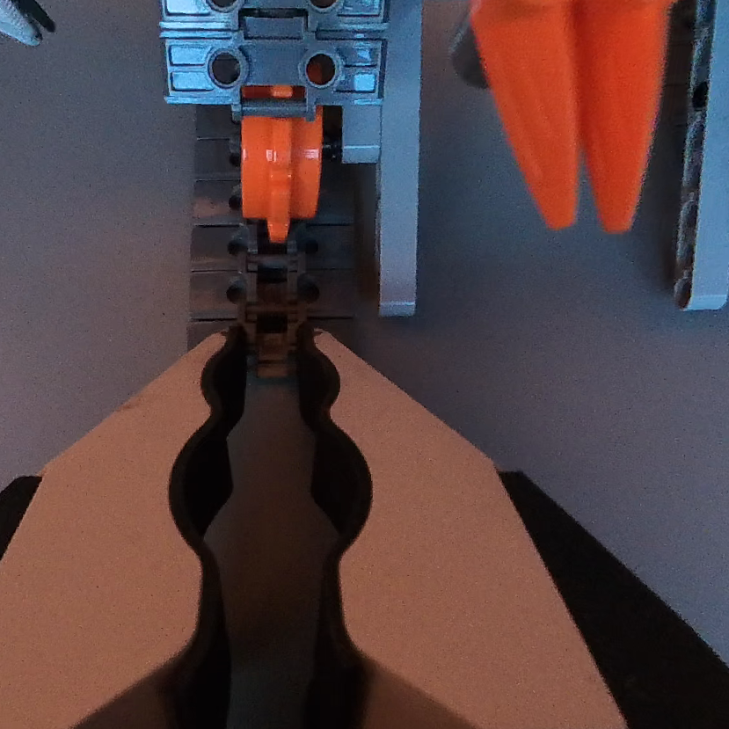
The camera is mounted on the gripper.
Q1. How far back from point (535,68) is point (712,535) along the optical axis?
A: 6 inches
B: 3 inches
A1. B: 3 inches

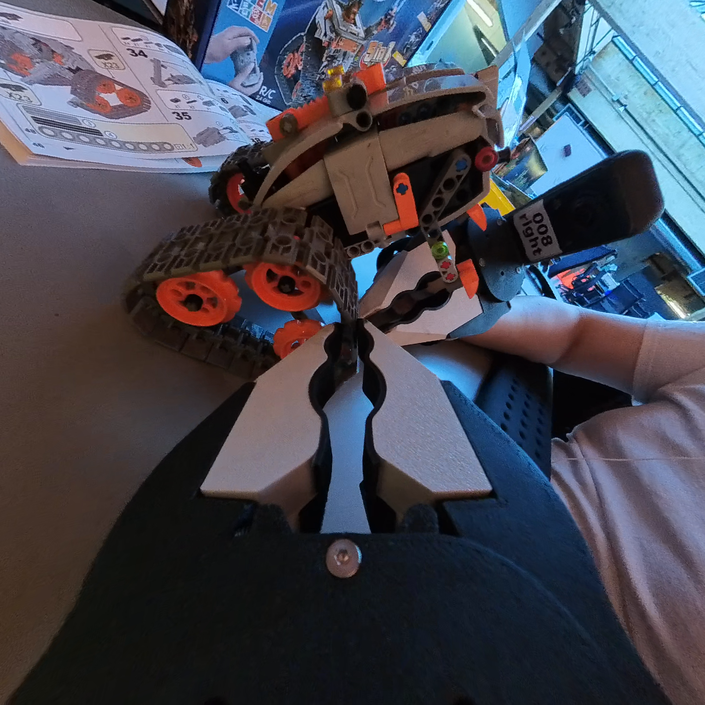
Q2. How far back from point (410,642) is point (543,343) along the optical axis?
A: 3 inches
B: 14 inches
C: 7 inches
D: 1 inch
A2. B: 14 inches

